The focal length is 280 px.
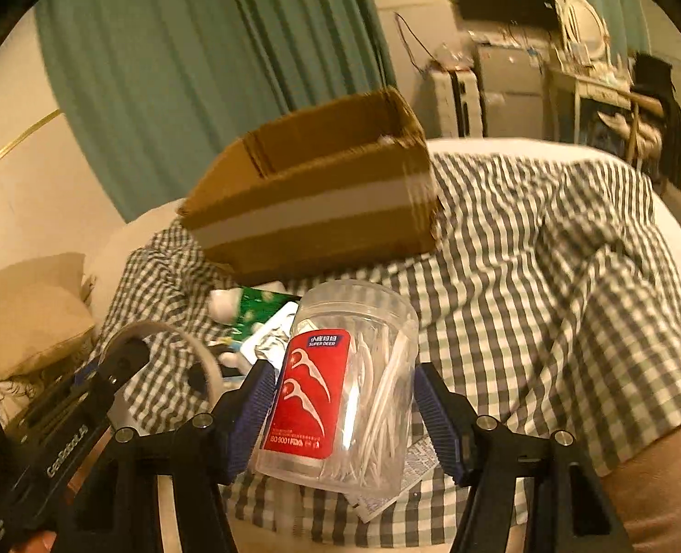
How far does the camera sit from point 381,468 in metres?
0.083

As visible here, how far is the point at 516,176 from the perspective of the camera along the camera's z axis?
35.9 centimetres

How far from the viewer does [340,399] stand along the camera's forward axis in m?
0.093

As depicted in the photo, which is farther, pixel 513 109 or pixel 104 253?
pixel 513 109

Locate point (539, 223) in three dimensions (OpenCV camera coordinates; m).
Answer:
(0.254, -0.072, 0.294)

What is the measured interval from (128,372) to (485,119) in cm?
185.0

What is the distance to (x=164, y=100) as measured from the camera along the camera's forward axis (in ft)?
3.072

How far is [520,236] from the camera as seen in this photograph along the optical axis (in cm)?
28.9

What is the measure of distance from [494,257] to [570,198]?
0.489 feet

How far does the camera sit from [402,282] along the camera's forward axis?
30.7 cm

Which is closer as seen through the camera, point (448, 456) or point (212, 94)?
point (448, 456)

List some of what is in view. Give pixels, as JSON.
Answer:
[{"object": "clear floss-pick jar", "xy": [345, 388]}]

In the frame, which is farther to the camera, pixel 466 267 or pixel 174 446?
pixel 466 267

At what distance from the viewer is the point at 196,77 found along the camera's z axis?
1.075 meters

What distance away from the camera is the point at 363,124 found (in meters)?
0.404

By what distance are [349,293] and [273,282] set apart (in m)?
0.242

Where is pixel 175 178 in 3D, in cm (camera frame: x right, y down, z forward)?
(-74.8, -45.5, 107.2)

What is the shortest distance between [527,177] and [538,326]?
0.859ft
